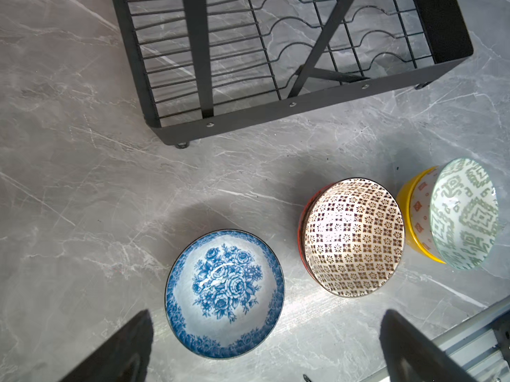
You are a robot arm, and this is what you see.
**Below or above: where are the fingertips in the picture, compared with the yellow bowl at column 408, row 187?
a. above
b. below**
b.

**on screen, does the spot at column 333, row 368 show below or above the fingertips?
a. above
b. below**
b.

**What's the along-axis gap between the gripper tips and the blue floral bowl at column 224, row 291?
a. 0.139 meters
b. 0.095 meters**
a.

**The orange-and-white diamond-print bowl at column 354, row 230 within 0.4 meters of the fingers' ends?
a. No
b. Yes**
b.

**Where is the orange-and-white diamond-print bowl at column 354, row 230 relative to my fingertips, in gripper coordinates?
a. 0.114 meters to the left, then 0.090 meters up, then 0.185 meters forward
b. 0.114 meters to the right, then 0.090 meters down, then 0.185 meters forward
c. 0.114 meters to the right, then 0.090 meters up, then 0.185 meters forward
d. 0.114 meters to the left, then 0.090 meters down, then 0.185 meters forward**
b.

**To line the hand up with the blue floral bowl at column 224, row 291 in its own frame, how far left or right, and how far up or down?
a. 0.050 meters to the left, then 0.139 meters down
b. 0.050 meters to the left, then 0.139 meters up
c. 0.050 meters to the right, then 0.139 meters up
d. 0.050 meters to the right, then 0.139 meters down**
a.

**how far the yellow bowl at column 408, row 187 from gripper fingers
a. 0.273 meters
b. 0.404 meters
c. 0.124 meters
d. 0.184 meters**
a.

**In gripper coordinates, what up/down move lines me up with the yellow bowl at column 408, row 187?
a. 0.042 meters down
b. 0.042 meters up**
a.

